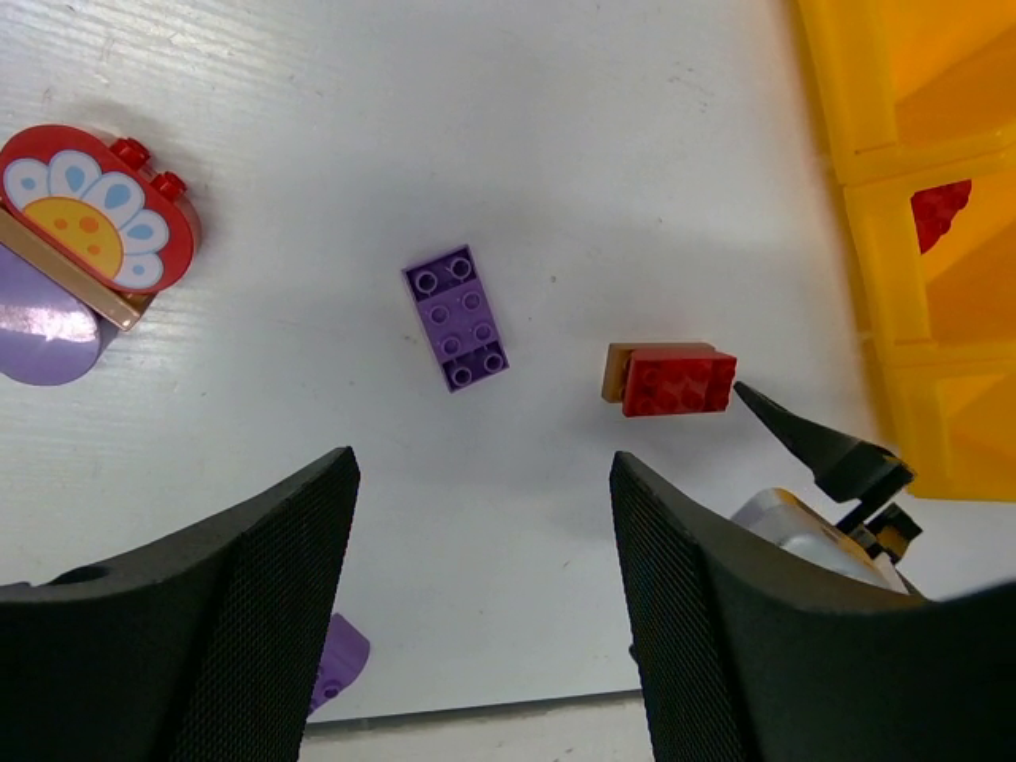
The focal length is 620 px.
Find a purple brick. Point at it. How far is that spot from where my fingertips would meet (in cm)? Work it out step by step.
Where the fingertips would meet: pixel (481, 459), depth ~ 14.9 cm
Purple brick: pixel (457, 318), depth ~ 28.2 cm
Ahead = object depth - fingertip depth = 28.2 - 14.9 = 13.3 cm
Right of the fingertips ~ -1.6 cm
Down from the fingertips ~ -4.8 cm
Straight-line distance = sqrt(ahead**2 + right**2 + down**2) = sqrt(13.3**2 + (-1.6)**2 + (-4.8)**2) = 14.2 cm
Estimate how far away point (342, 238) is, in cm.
27.1
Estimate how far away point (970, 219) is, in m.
0.390
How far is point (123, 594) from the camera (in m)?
0.062
